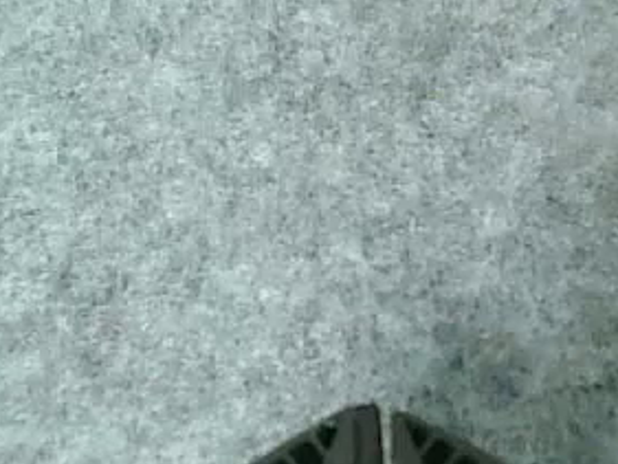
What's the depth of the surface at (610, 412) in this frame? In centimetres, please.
15.1 cm
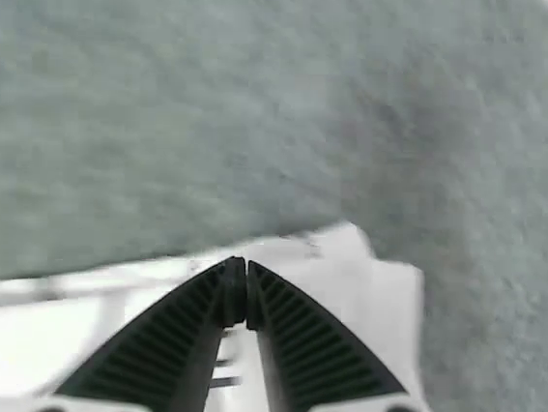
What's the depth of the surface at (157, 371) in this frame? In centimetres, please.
8.7 cm
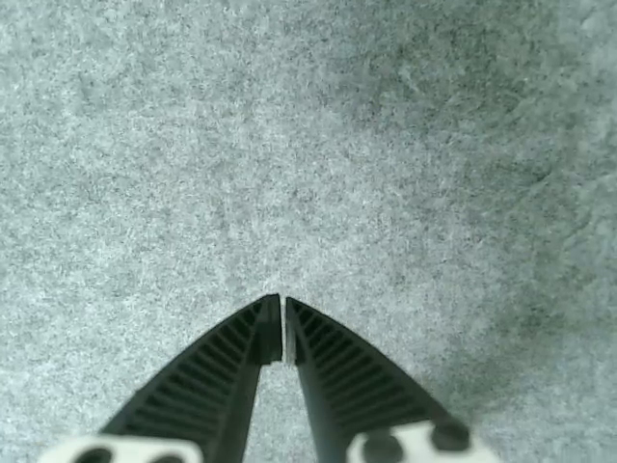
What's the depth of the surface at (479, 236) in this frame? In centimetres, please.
22.3 cm
